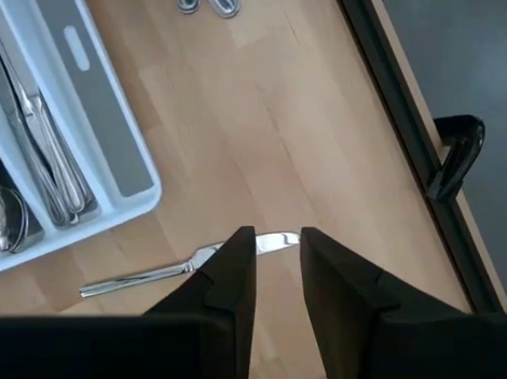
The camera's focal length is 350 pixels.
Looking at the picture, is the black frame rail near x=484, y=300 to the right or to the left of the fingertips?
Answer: right
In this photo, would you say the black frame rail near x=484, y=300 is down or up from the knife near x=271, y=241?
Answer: down
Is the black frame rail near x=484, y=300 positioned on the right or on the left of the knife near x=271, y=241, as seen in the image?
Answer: right
